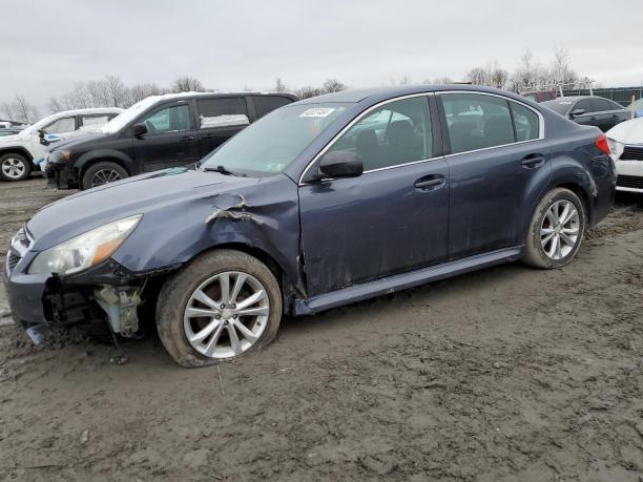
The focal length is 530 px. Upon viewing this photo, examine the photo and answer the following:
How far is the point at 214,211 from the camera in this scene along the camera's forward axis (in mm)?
3211

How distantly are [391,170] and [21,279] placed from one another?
2.44 meters

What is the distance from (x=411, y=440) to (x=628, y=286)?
2.85m

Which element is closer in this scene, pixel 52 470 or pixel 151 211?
pixel 52 470

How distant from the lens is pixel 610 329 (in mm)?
3592

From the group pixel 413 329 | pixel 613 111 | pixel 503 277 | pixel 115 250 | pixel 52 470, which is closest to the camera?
pixel 52 470

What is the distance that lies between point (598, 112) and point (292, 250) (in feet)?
43.3

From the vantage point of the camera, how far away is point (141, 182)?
12.9ft

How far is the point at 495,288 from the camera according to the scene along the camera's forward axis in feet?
14.5

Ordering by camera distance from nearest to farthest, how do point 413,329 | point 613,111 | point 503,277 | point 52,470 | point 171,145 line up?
1. point 52,470
2. point 413,329
3. point 503,277
4. point 171,145
5. point 613,111

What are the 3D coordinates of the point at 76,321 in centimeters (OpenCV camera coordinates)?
(-142, 47, 308)

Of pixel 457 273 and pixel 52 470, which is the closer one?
pixel 52 470

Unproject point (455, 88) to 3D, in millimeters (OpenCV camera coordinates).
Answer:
(1087, -1237, 4319)

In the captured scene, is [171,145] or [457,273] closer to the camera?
[457,273]

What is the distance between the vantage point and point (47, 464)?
8.07ft

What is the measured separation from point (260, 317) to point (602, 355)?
6.96 feet

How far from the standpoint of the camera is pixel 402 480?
7.45ft

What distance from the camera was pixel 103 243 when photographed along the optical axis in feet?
9.85

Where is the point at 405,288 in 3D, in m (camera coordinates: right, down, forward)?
(0.60, 0.34, 3.83)

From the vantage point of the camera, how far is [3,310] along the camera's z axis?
14.3ft

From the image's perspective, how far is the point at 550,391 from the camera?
9.44ft

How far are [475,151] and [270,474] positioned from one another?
2886mm

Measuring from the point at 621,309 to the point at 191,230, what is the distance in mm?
3117
